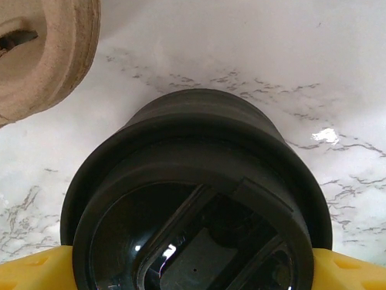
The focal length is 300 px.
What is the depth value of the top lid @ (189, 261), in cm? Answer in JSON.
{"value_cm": 9.1}
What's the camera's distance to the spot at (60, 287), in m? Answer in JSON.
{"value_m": 0.080}
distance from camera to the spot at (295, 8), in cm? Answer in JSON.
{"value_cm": 13.2}
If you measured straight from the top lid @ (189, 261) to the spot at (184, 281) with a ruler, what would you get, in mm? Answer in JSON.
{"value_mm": 8}
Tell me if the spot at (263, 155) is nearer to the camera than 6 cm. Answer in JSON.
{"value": false}
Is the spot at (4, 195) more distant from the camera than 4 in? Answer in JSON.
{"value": true}
